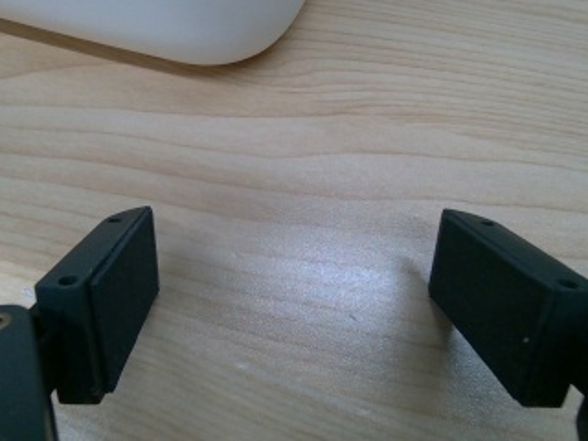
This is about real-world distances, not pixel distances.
The distance separating point x=557, y=96 and point x=118, y=149 is roughly 5.8 inches.
Point x=118, y=149 appears at a camera distance of 4.7 inches.
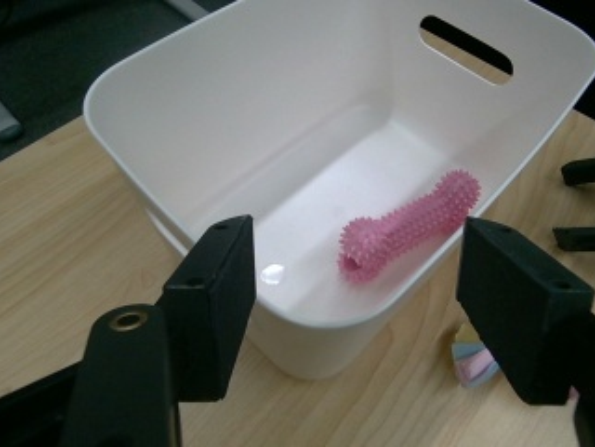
The distance separating point x=285, y=252 and point x=540, y=371 is roughly 10.0 inches.
Point x=285, y=252 appears at a camera distance of 12.5 inches.
